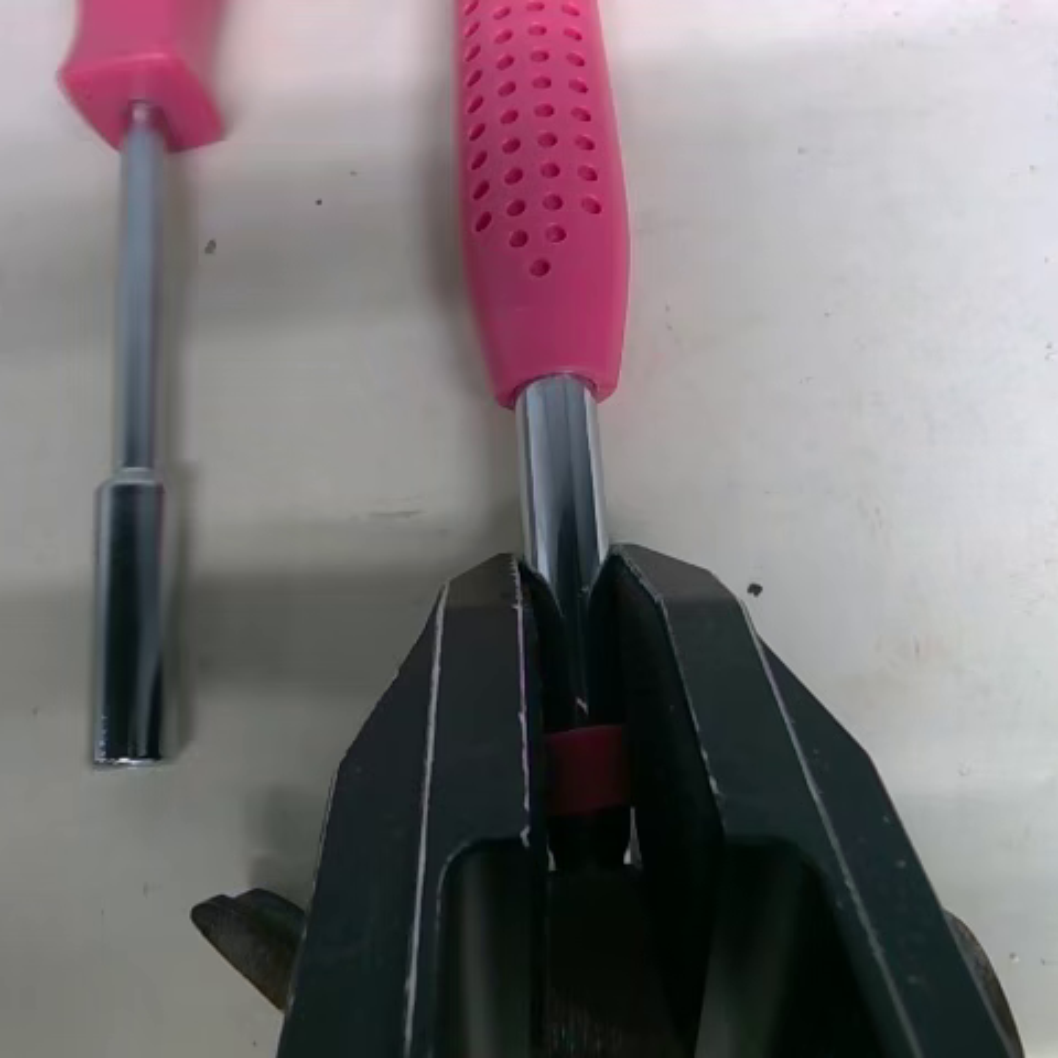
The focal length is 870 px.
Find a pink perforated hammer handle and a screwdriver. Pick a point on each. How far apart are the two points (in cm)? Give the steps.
Pink perforated hammer handle: pixel (536, 131), depth ~ 10.4 cm
Screwdriver: pixel (135, 71), depth ~ 11.4 cm
Offset across the image ~ 5.4 cm
Depth offset = 11.4 - 10.4 = 1.0 cm
Total distance = sqrt(offset across the image**2 + depth offset**2) = sqrt(5.4**2 + 1.0**2) = 5.5 cm
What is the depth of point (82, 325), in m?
0.118
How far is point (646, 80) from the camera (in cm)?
12.4
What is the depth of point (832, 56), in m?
0.123
